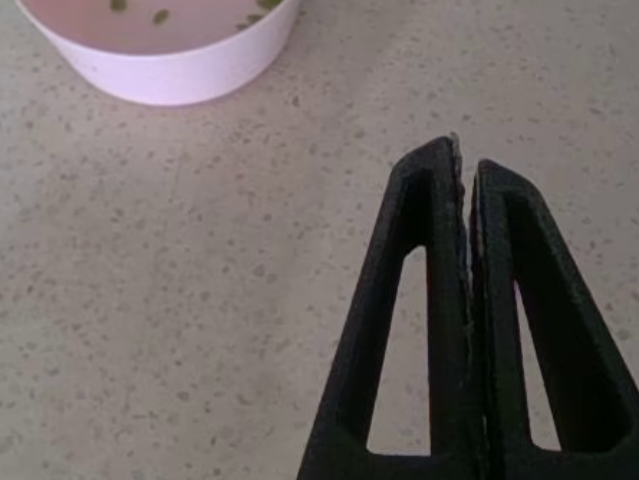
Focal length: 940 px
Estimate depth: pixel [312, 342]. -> About 32.4 cm from the camera.
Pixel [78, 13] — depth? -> I'd say 39.4 cm.
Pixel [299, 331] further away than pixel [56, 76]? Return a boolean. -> False
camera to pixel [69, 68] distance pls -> Pixel [69, 68] sits about 38.7 cm away.
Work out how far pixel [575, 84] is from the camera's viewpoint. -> It's 37.1 cm away.
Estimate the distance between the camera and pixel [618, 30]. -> Close to 38.3 cm.
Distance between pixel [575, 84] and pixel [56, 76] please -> Somewhere around 21.0 cm.
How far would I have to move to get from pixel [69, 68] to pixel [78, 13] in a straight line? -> Somewhere around 2.5 cm.
